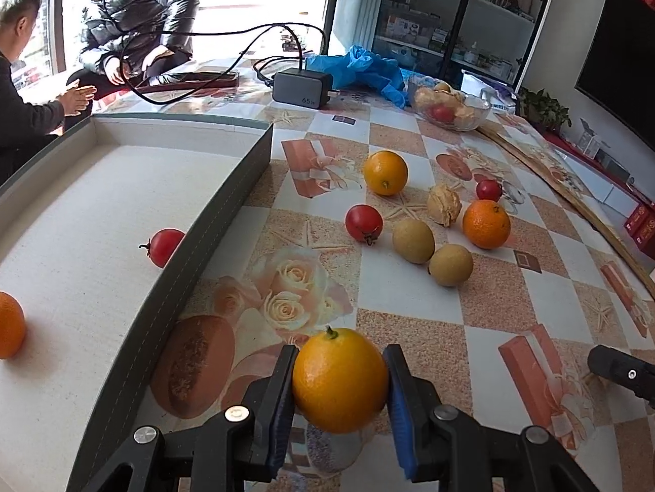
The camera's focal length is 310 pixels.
Which horizontal direction in the frame leads the small orange near 385,171 to the citrus fruit near 487,224?
a: left
b: right
Answer: b: right
Is the width of the small orange near 385,171 shorter than 0.8 in?
a: Yes
b: No
Answer: b: No
